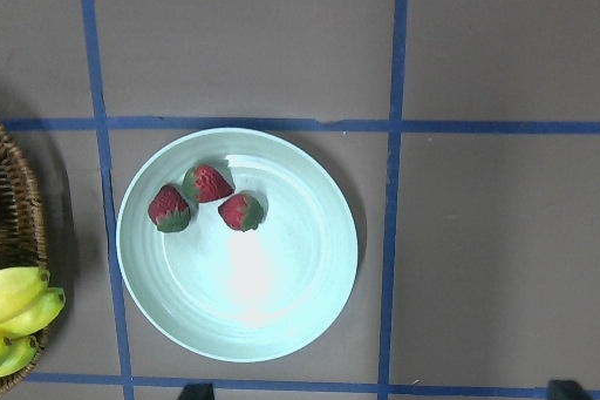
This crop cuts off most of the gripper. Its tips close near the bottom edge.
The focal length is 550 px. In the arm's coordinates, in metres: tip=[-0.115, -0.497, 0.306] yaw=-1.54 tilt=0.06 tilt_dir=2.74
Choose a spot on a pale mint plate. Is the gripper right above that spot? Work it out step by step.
Pale mint plate: at (251, 296)
Spot straight below the gripper: (370, 211)
Gap right in the image ≈ -0.103 m
Gap up in the image ≈ -0.073 m
Image right, in the arm's axes = (cos(yaw), sin(yaw)) = (cos(-1.54), sin(-1.54)) = (0.031, -1.000)
Image up, in the arm's axes = (-sin(yaw), cos(yaw)) = (1.000, 0.031)
Move = gap right × image right + gap up × image up = -0.103 × (0.031, -1.000) + (-0.073) × (1.000, 0.031) = (-0.076, 0.101) m
New position = tip + move = (-0.115, -0.497) + (-0.076, 0.101) = (-0.191, -0.396) m
Distance to move = √((-0.076)² + 0.101²) = 0.126 m
Lined up (within 0.02 m)? 0.126 ≥ 0.02, so no
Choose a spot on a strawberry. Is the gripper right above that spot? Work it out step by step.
Strawberry: at (168, 209)
Spot straight below the gripper: (370, 211)
Gap right in the image ≈ -0.158 m
Gap up in the image ≈ 0.008 m
Image right, in the arm's axes = (cos(yaw), sin(yaw)) = (cos(-1.54), sin(-1.54)) = (0.031, -1.000)
Image up, in the arm's axes = (-sin(yaw), cos(yaw)) = (1.000, 0.031)
Move = gap right × image right + gap up × image up = -0.158 × (0.031, -1.000) + 0.008 × (1.000, 0.031) = (0.003, 0.158) m
New position = tip + move = (-0.115, -0.497) + (0.003, 0.158) = (-0.112, -0.339) m
Distance to move = √(0.003² + 0.158²) = 0.158 m
Lined up (within 0.02 m)? 0.158 ≥ 0.02, so no
